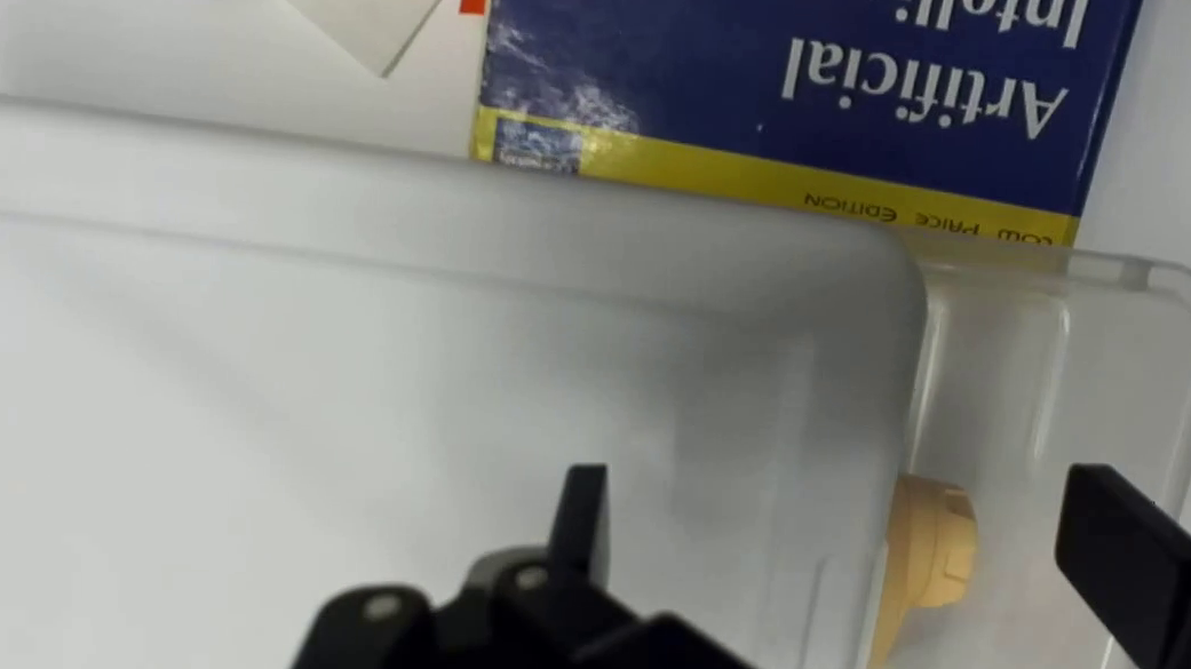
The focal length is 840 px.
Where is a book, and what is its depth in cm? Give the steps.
Position in the image: (892, 104)
Edges: (476, 115), (1108, 115)
Apparent span = 1108 - 476 = 632 px
Actual span ≈ 18.1 cm
Distance from the camera = focal length · actual span / apparent span = 840 · 18.1 / 632 = 24.1 cm
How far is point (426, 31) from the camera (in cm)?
27.8
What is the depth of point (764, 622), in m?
0.196
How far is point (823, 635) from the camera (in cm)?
19.6
